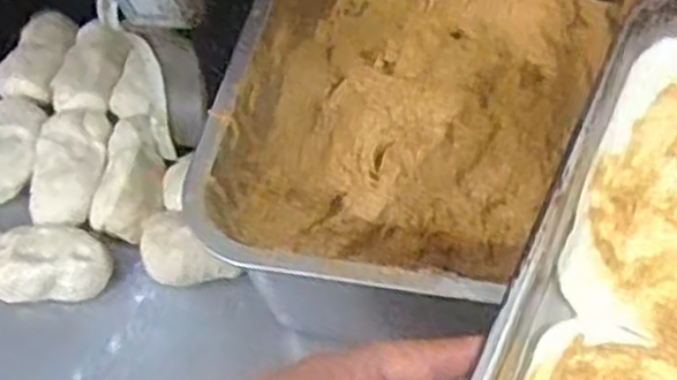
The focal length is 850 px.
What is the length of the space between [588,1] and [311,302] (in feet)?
1.032

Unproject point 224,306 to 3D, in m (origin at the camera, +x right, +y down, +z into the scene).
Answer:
(-0.081, 0.083, 0.621)

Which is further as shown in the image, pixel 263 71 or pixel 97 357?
pixel 97 357

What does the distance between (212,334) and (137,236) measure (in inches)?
3.55

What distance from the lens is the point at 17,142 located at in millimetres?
674

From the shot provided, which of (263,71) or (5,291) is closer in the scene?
(263,71)

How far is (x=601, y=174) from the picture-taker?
1.351ft

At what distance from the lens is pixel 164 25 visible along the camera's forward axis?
1.762 feet

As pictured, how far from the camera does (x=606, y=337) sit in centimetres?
36.5

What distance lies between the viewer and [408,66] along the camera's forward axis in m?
0.580

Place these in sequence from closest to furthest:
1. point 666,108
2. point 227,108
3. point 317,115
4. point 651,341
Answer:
point 651,341 < point 666,108 < point 227,108 < point 317,115

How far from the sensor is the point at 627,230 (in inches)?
15.41

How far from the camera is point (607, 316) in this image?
0.370 meters

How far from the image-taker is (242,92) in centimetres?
52.2

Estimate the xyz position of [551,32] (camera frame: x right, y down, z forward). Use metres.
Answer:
(0.164, -0.121, 0.639)

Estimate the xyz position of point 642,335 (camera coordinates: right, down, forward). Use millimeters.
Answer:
(132, 63, 363)

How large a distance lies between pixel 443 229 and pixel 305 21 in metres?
0.196

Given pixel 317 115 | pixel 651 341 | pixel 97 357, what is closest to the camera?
pixel 651 341

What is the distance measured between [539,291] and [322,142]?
0.810 feet

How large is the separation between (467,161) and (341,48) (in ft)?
0.508

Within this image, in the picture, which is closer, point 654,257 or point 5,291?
point 654,257

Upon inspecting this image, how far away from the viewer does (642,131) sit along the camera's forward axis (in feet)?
1.383

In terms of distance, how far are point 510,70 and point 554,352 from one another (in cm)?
27.0
